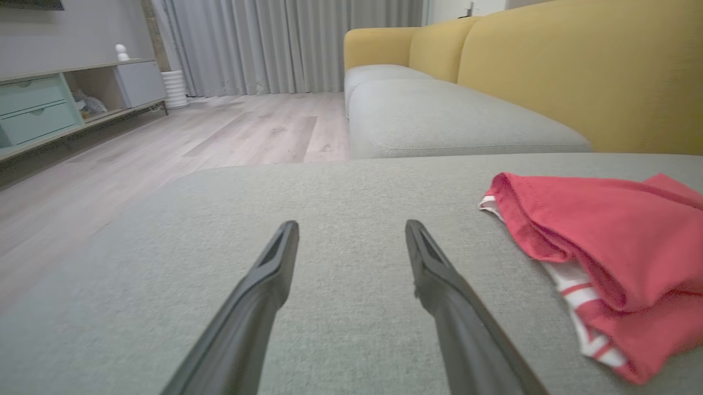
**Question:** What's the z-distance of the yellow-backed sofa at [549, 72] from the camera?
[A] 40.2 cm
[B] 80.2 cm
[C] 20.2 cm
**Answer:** B

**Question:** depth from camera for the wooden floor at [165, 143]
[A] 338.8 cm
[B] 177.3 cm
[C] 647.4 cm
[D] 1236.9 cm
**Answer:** B

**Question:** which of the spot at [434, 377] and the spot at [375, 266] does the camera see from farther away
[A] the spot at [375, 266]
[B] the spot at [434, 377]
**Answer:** A

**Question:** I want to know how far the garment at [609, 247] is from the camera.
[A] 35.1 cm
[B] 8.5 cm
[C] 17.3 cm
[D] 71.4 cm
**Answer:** C

